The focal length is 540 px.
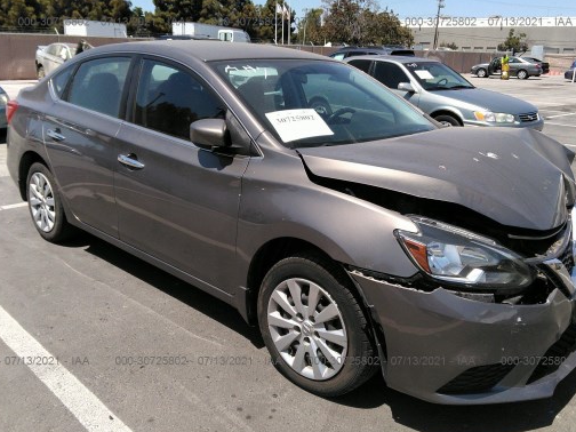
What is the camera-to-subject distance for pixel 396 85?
31.5ft

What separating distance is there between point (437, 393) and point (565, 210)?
1188mm

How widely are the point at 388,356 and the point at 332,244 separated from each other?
57 centimetres

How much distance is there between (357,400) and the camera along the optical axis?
9.23 ft

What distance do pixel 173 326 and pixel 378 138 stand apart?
5.80 feet

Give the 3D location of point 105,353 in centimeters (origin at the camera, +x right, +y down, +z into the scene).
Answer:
(-107, 81, 322)

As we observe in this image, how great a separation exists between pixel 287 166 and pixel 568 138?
1107cm

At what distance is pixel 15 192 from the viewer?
6.65 metres

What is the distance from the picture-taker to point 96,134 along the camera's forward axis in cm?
390

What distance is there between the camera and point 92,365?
311cm

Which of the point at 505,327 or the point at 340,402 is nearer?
the point at 505,327

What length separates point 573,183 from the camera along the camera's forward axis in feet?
10.5

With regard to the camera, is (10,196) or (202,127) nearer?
(202,127)

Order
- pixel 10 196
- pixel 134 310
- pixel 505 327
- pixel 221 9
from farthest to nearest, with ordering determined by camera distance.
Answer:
pixel 221 9
pixel 10 196
pixel 134 310
pixel 505 327

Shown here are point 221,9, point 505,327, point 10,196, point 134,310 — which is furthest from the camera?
point 221,9

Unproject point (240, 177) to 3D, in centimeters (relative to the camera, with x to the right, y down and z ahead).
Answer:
(-26, -21, 295)

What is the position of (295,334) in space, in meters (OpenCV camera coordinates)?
(0.04, 0.62, 2.82)

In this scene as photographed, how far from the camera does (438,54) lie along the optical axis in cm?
4356

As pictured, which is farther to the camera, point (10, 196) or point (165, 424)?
point (10, 196)

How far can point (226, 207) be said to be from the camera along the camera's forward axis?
301 cm

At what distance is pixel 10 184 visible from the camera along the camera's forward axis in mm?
6975

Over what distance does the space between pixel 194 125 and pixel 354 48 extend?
15.7 metres

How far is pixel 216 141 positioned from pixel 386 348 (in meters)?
1.39
